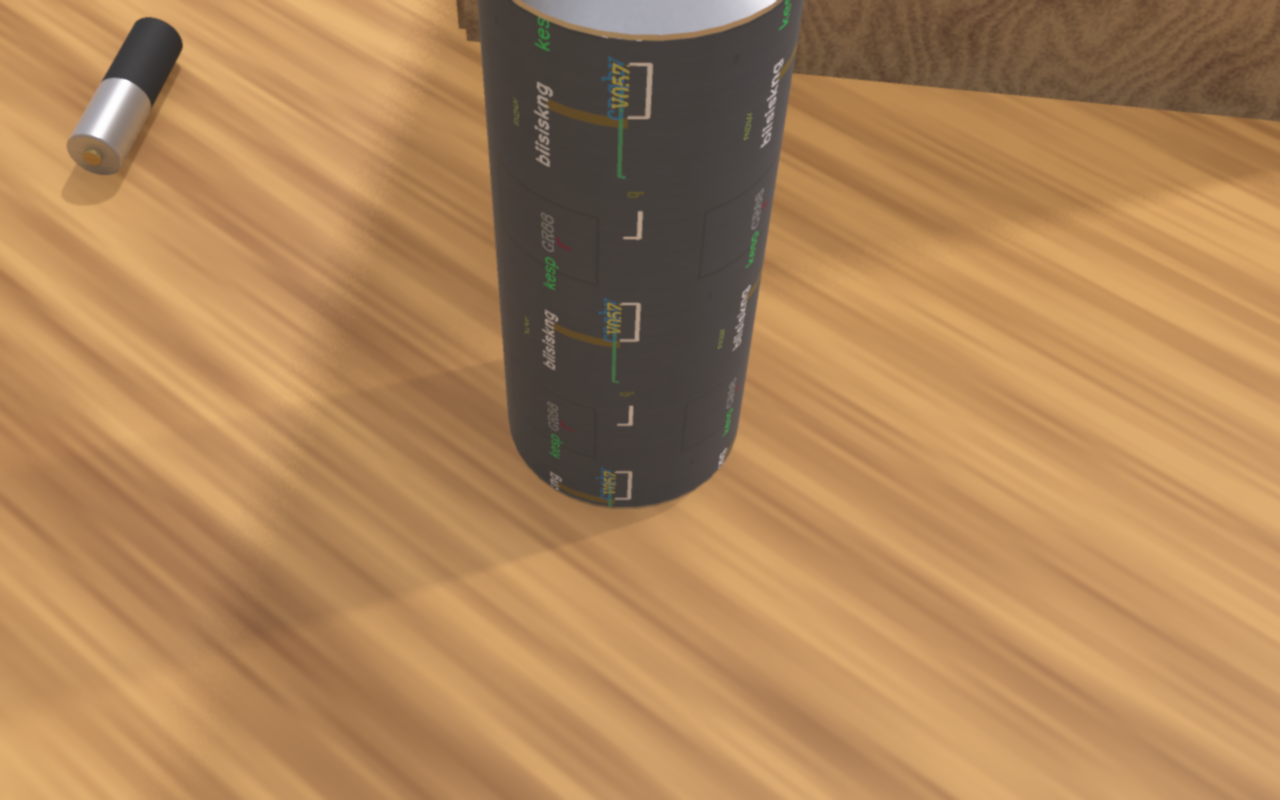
> Estimate depth: the surface at (631,444).
The surface at (631,444) sits about 27.5 centimeters away.
> Estimate depth: the surface at (527,19).
The surface at (527,19) sits about 20.0 centimeters away.
> Estimate depth: the surface at (552,283).
The surface at (552,283) sits about 24.3 centimeters away.
